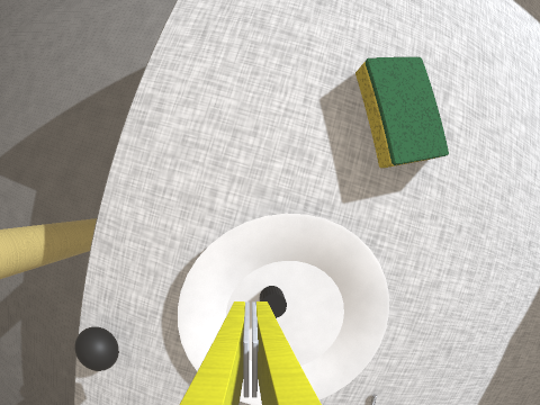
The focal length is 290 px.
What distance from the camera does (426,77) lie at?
0.22 metres

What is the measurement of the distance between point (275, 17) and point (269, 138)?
125 millimetres

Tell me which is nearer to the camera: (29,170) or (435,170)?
(435,170)

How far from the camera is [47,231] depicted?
1.618 ft

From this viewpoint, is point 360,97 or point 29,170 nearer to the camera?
point 360,97

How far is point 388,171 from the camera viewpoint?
0.829 feet

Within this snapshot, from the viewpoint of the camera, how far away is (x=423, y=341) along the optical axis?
0.845 feet

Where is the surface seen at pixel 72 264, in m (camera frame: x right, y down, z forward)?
(-0.670, 0.215, 0.825)

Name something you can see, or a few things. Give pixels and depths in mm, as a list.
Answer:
- plate [313, 287]: 244 mm
- ball [97, 349]: 197 mm
- cap [275, 299]: 218 mm
- sponge [401, 110]: 220 mm

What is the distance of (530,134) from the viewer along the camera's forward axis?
0.27m

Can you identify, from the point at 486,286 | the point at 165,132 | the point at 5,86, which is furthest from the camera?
the point at 5,86

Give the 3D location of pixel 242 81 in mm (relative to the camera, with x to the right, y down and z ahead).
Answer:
(-23, -106, 242)

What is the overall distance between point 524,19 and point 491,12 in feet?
0.32

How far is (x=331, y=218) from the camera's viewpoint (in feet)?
0.82

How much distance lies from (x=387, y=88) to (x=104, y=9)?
1.15 meters

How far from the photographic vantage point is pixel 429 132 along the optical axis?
0.22 m

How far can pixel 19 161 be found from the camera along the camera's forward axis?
80.4 cm

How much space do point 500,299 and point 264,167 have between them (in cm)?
32.0
